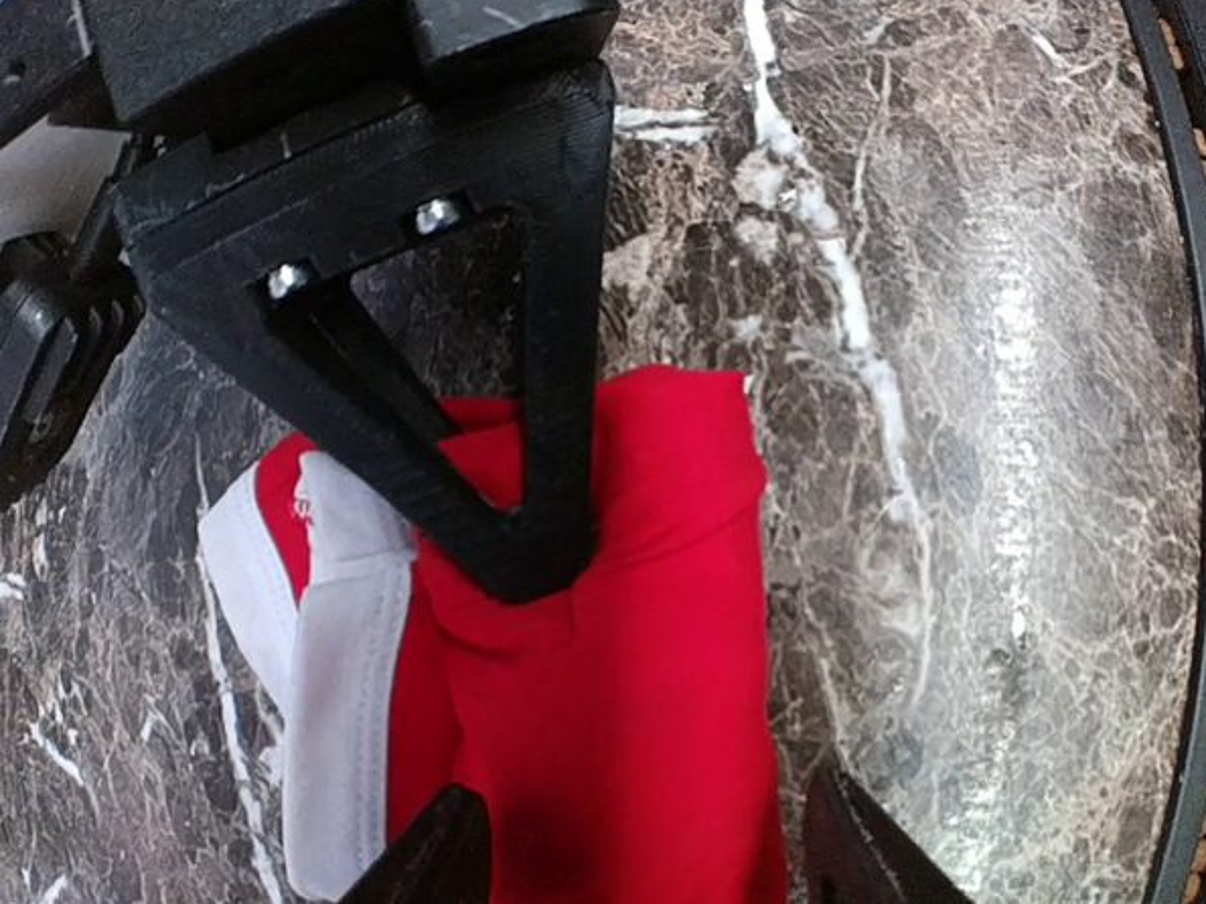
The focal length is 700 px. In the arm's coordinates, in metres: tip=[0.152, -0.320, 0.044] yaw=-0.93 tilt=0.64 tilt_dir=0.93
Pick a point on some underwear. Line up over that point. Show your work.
Underwear: pixel (609, 726)
Going straight down, the gripper lands at: (648, 813)
Offset right in the image: about -0.005 m
Offset up in the image: about 0.013 m
Image right, in the arm's axes = (cos(yaw), sin(yaw)) = (cos(-0.93), sin(-0.93)) = (0.598, -0.802)
Image up, in the arm's axes = (-sin(yaw), cos(yaw)) = (0.802, 0.598)
Move = offset right * image right + offset up * image up = -0.005 * (0.598, -0.802) + 0.013 * (0.802, 0.598) = (0.007, 0.012) m
Goal = tip + move = (0.152, -0.320) + (0.007, 0.012) = (0.159, -0.308) m
Length of the move = sqrt(0.007^2 + 0.012^2) = 0.014 m
Lined up before the move (within 0.02 m)? 0.014 < 0.02, so yes
